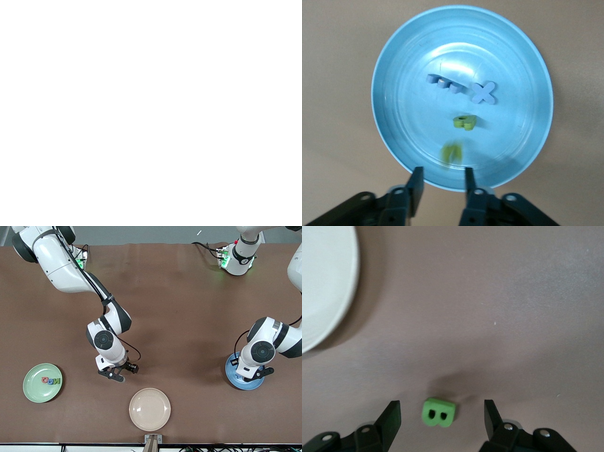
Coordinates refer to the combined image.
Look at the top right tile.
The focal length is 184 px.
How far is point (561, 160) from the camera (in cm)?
20.0
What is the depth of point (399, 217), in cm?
8.6
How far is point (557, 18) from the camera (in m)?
0.171
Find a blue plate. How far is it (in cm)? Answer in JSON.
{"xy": [403, 122], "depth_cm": 23.5}
